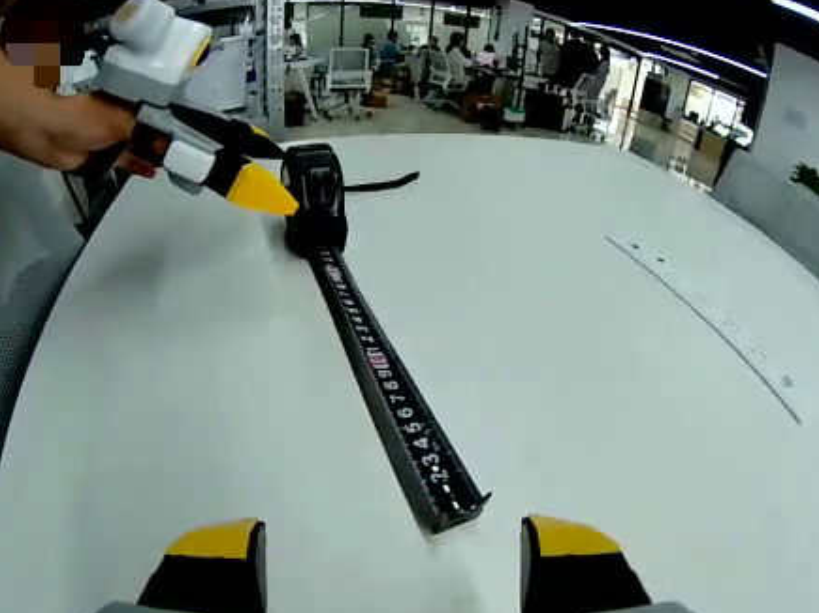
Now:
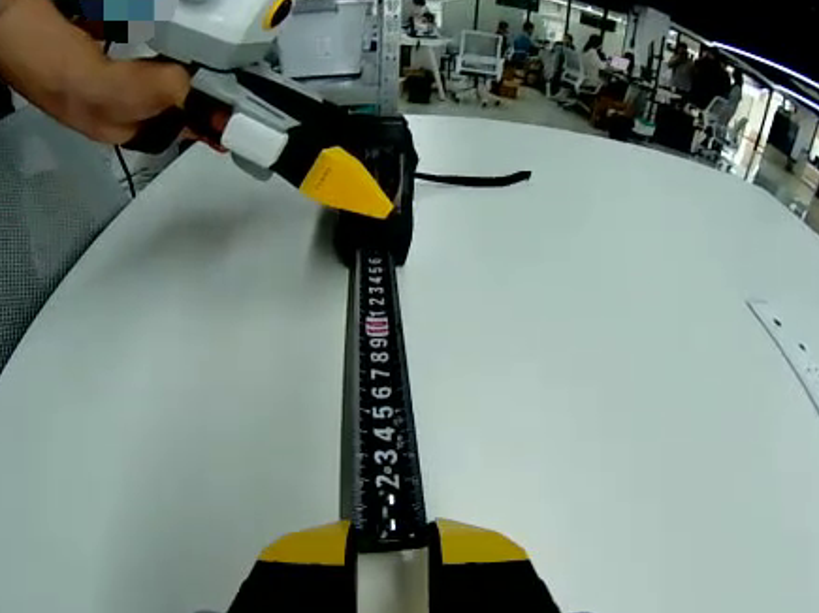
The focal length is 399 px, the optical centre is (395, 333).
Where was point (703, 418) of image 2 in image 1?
[579, 311]
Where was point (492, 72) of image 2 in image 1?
[361, 85]
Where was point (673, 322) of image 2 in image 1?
[545, 259]
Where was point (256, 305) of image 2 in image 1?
[245, 295]
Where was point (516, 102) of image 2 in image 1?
[387, 110]
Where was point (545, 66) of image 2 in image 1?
[412, 71]
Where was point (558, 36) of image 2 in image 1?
[422, 40]
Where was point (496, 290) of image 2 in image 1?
[412, 258]
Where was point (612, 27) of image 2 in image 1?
[476, 23]
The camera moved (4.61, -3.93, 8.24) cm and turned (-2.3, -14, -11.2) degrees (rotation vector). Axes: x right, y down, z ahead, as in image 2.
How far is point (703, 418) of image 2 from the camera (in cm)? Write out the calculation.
Match in image 1: (579, 311)
Lens distortion: too large to triangulate
Estimated depth ~ 16.5 cm
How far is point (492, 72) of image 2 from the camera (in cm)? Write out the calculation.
Match in image 1: (361, 85)
Lens distortion: too large to triangulate
Estimated depth ~ 334.6 cm
